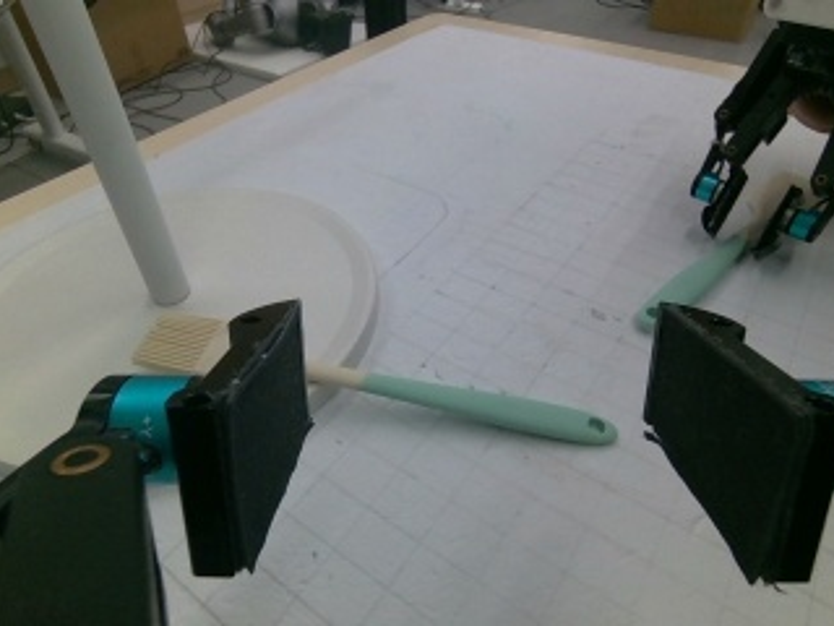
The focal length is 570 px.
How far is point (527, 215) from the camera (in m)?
0.358
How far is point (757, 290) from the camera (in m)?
0.303
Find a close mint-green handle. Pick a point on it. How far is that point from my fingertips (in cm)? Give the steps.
Where the fingertips would meet: pixel (470, 349), depth ≈ 11.4 cm
Close mint-green handle: pixel (538, 418), depth ≈ 23.3 cm
Forward = object depth − fingertip depth = 23.3 − 11.4 = 11.9 cm
Right of the fingertips ≈ 3.8 cm
Down from the fingertips ≈ 3.6 cm
Total distance = √(forward² + right² + down²) = √(11.9² + 3.8² + 3.6²) = 13.0 cm
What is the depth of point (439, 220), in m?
0.356
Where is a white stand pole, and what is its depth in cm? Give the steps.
Location: (113, 136)
Opposite edges: (92, 155), (133, 139)
Size in pixels = √((133 − 92)² + (155 − 139)²) = 44 px
Physical size ≈ 1.7 cm
Distance from the camera = focal length × physical size ÷ size in pixels = 570 × 1.7 ÷ 44 = 22.0 cm
